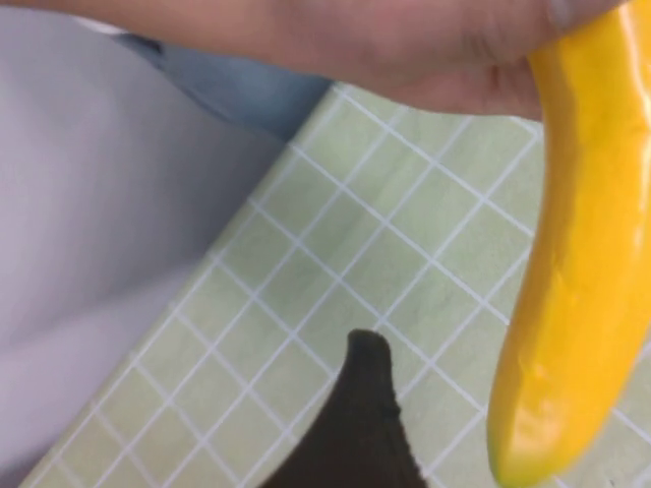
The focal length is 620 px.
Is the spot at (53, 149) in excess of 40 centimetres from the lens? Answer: yes
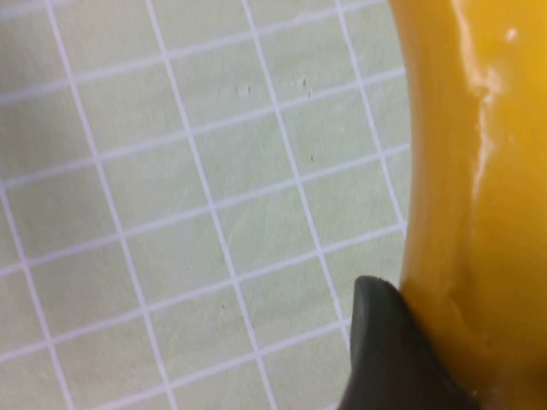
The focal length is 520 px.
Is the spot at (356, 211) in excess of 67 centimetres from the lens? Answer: no
